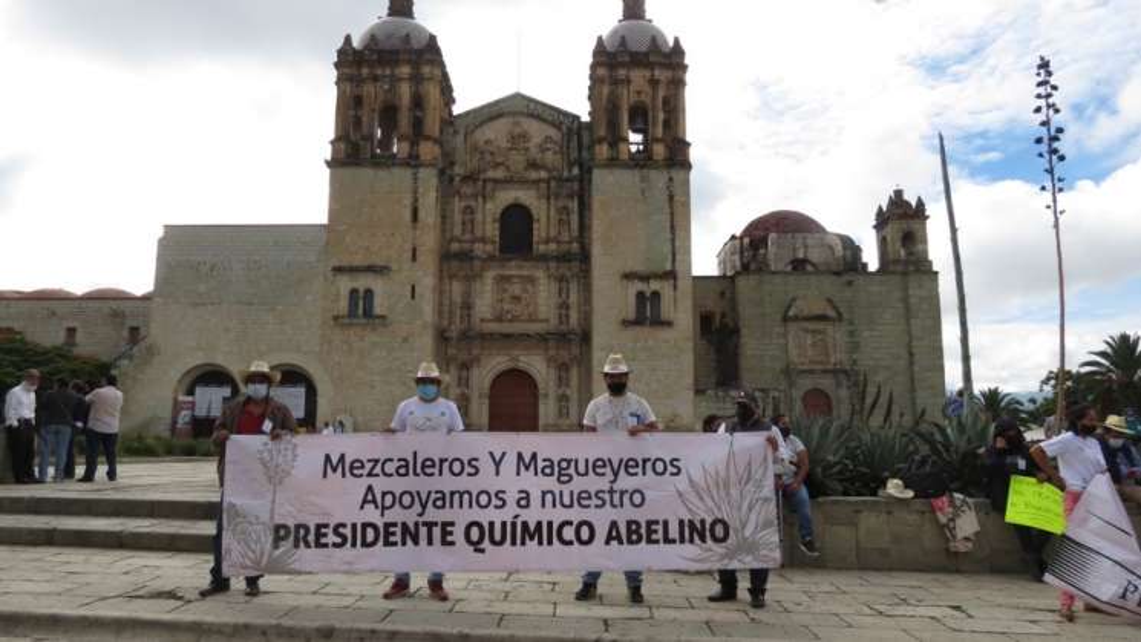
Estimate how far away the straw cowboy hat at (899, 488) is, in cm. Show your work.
Edge pixels: (880, 490), (914, 496)
True span ≈ 33.6 cm
Apparent span = √((914 - 880)² + (496 - 490)²) = 35 px
Focal length ≈ 780 px
Distance from the camera = focal length × true span / apparent span = 780 × 33.6 / 35 = 748.8 cm
